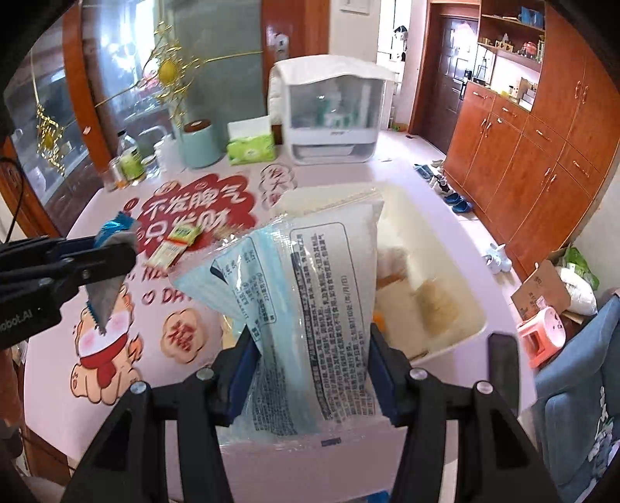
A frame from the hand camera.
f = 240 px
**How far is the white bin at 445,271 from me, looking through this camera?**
313 millimetres

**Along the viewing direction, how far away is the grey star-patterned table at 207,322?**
not visible

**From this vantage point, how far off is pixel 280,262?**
96 millimetres

